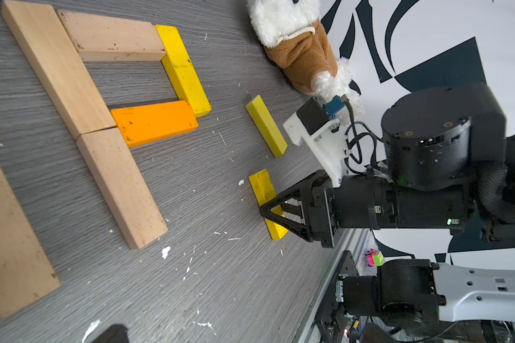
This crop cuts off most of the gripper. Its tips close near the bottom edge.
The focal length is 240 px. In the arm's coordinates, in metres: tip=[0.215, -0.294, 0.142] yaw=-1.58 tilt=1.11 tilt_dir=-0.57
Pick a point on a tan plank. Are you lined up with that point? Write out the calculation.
Tan plank: pixel (35, 26)
Going straight down, the gripper lands at: (111, 325)
Error right in the image ≈ -0.094 m
Error up in the image ≈ 0.179 m
Image right, in the arm's axes = (cos(yaw), sin(yaw)) = (cos(-1.58), sin(-1.58)) = (-0.009, -1.000)
Image up, in the arm's axes = (-sin(yaw), cos(yaw)) = (1.000, -0.009)
Move = error right × image right + error up × image up = -0.094 × (-0.009, -1.000) + 0.179 × (1.000, -0.009) = (0.180, 0.092) m
Goal = tip + move = (0.215, -0.294) + (0.180, 0.092) = (0.395, -0.202) m
Distance to move = √(0.180² + 0.092²) = 0.202 m
Lined up (within 0.02 m)? 0.202 ≥ 0.02, so no
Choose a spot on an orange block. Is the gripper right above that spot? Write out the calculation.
Orange block: pixel (146, 124)
Going straight down, the gripper lands at: (111, 325)
Error right in the image ≈ -0.006 m, ignoring height (the point only appears right of the landing spot because of the viewpoint)
Error up in the image ≈ 0.155 m
Image right, in the arm's axes = (cos(yaw), sin(yaw)) = (cos(-1.58), sin(-1.58)) = (-0.009, -1.000)
Image up, in the arm's axes = (-sin(yaw), cos(yaw)) = (1.000, -0.009)
Move = error right × image right + error up × image up = -0.006 × (-0.009, -1.000) + 0.155 × (1.000, -0.009) = (0.155, 0.005) m
Goal = tip + move = (0.215, -0.294) + (0.155, 0.005) = (0.370, -0.289) m
Distance to move = √(0.155² + 0.005²) = 0.155 m
Lined up (within 0.02 m)? 0.155 ≥ 0.02, so no
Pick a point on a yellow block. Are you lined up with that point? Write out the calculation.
Yellow block: pixel (178, 64)
Going straight down, the gripper lands at: (111, 325)
Error right in the image ≈ 0.014 m
Error up in the image ≈ 0.239 m
Image right, in the arm's axes = (cos(yaw), sin(yaw)) = (cos(-1.58), sin(-1.58)) = (-0.009, -1.000)
Image up, in the arm's axes = (-sin(yaw), cos(yaw)) = (1.000, -0.009)
Move = error right × image right + error up × image up = 0.014 × (-0.009, -1.000) + 0.239 × (1.000, -0.009) = (0.239, -0.016) m
Goal = tip + move = (0.215, -0.294) + (0.239, -0.016) = (0.454, -0.310) m
Distance to move = √(0.239² + (-0.016)²) = 0.240 m
Lined up (within 0.02 m)? 0.240 ≥ 0.02, so no
